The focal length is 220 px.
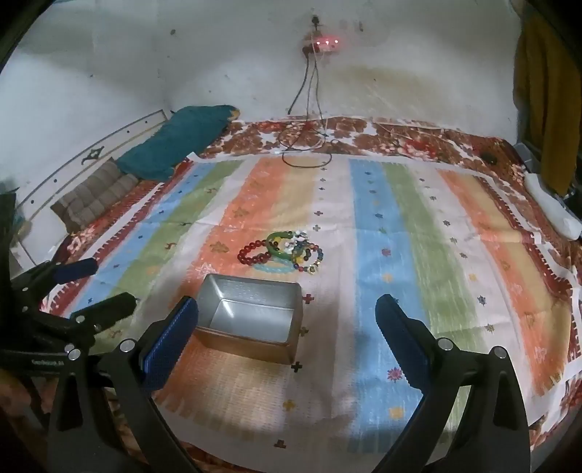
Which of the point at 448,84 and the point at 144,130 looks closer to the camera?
the point at 448,84

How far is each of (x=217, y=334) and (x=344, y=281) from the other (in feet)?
0.727

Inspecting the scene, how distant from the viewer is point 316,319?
319mm

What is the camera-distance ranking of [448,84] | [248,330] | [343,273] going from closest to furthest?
[248,330]
[343,273]
[448,84]

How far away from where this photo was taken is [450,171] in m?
0.659

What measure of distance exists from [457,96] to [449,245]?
92.6 centimetres

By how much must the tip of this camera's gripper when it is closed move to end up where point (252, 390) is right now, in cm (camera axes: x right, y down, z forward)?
(-4.8, 15.8, 10.6)

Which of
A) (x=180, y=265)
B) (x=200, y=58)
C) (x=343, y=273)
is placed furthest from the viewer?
(x=200, y=58)

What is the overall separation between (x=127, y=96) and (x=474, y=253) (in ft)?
5.221

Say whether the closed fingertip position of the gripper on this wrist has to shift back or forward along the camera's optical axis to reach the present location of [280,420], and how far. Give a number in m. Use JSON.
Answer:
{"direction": "forward", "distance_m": 0.071}

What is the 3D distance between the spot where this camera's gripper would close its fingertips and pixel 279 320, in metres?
0.209

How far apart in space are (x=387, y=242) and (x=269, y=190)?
0.345 meters

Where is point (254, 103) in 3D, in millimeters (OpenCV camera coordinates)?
(-192, -715, 1028)

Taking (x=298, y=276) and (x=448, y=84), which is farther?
(x=448, y=84)

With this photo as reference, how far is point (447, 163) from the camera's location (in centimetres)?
70.8

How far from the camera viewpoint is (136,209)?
0.630 m

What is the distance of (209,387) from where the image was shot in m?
0.236

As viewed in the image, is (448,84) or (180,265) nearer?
(180,265)

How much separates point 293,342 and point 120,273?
1.403ft

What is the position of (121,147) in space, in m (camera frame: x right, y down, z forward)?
(-0.858, -0.463, 0.831)

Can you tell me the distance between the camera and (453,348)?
0.060 metres

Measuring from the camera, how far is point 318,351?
0.278 meters

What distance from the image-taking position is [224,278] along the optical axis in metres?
0.319

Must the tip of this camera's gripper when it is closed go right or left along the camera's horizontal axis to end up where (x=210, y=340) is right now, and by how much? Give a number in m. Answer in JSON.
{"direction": "left", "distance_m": 0.107}

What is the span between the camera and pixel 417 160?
2.385ft

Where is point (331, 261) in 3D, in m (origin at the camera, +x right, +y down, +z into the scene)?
(0.075, 0.043, 0.403)

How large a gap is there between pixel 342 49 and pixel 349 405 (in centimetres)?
121.4
